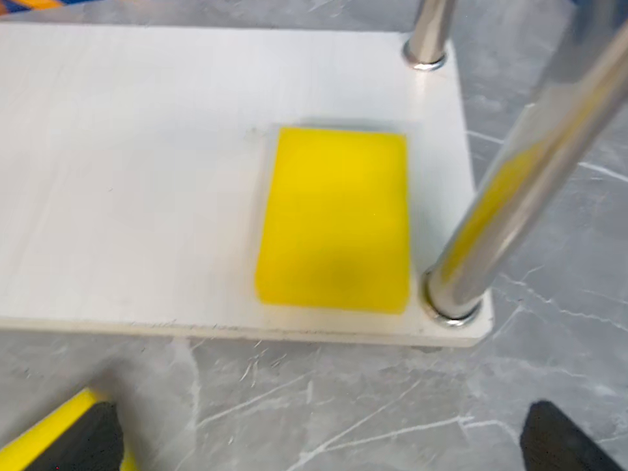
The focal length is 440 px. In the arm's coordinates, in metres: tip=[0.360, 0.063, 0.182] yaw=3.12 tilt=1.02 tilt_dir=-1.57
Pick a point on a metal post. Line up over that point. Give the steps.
Metal post: pixel (496, 201)
Going straight down, the gripper lands at: (332, 449)
Offset right in the picture ≈ 0.057 m
Offset up in the picture ≈ 0.061 m
Picture right, in the arm's axes = (cos(yaw), sin(yaw)) = (cos(3.12), sin(3.12)) = (-1.000, 0.022)
Picture up, in the arm's axes = (-sin(yaw), cos(yaw)) = (-0.022, -1.000)
Move = offset right * picture right + offset up * picture up = 0.057 * (-1.000, 0.022) + 0.061 * (-0.022, -1.000) = (-0.058, -0.060) m
Target = tip + move = (0.360, 0.063) + (-0.058, -0.060) = (0.302, 0.003) m
Length of the move = sqrt((-0.058)^2 + (-0.060)^2) = 0.083 m
Lined up already (within 0.02 m)? 0.083 >= 0.02, so no
